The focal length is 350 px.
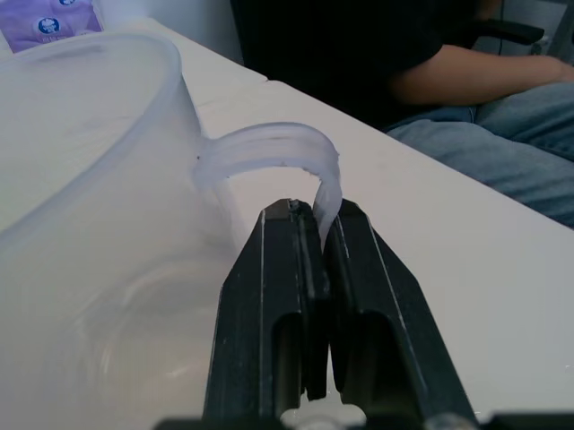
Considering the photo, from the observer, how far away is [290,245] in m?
0.066

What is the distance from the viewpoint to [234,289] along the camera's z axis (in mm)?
62

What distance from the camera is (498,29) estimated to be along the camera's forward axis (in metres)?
0.804

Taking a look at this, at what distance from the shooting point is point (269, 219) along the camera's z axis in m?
0.072

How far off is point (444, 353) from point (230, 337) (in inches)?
1.36

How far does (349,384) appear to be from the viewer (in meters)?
0.065

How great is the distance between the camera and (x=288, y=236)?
69mm

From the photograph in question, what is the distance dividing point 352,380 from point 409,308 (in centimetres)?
1.7

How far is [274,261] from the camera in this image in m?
0.064

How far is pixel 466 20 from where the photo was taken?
2.568ft

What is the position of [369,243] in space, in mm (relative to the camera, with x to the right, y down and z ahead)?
(16, 6, 67)

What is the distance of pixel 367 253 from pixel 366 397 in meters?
0.026

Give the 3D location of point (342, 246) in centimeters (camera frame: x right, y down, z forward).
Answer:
(1.0, 0.7, 6.7)
